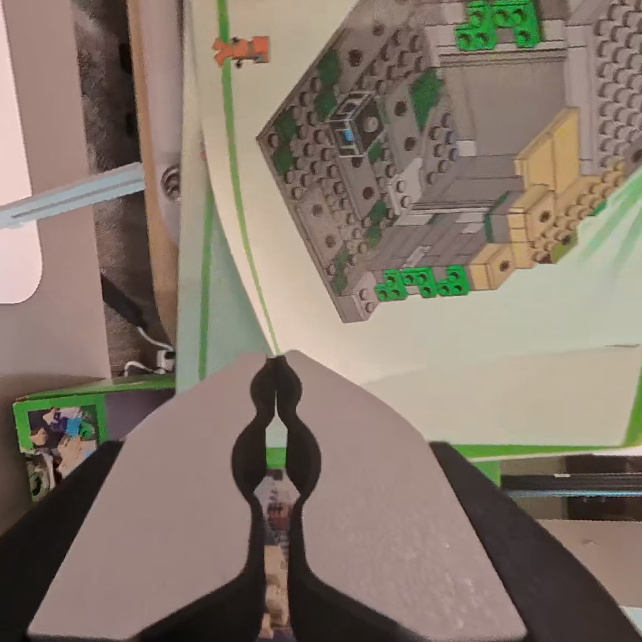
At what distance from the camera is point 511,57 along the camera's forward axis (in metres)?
0.162

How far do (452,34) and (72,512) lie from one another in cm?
15.3

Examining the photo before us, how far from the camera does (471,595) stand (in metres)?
0.066

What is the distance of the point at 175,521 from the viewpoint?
74 mm

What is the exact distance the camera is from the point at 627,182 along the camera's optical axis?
17.8 centimetres

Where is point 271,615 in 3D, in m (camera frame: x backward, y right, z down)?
(-0.268, -0.028, 0.165)

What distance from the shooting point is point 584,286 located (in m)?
0.189

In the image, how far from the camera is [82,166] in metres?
0.384

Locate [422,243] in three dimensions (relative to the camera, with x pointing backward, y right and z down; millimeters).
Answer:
(-171, 30, -22)

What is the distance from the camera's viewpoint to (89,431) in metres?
0.282

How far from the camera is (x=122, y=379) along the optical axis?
0.342m

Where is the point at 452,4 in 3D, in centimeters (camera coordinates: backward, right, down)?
(-15.7, 3.4, -8.2)

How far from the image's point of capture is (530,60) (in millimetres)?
163
